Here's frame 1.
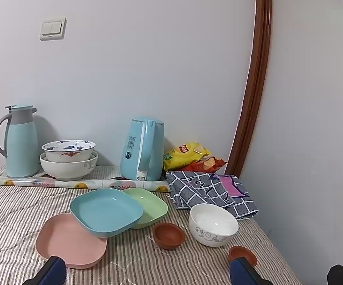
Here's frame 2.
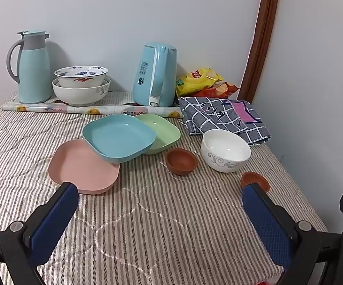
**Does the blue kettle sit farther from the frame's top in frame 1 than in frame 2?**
Yes.

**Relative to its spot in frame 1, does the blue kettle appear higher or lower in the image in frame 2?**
Higher.

